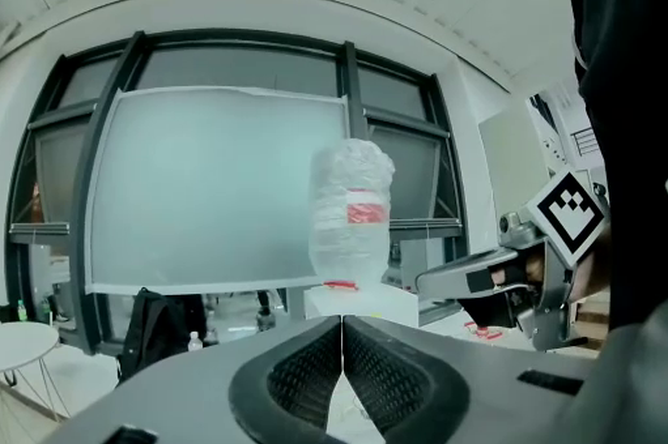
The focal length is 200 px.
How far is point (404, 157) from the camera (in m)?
1.61
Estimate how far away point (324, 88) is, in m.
1.47
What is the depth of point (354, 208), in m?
0.60
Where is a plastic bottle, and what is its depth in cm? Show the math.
Location: (349, 175)
Endpoints: (345, 281), (354, 139)
Span in the image = sqrt((354 - 345)^2 + (281 - 139)^2) = 142 px
Real span: about 46.0 cm
Distance from the camera = focal length * real span / span in the image = 200 * 46.0 / 142 = 64.8 cm
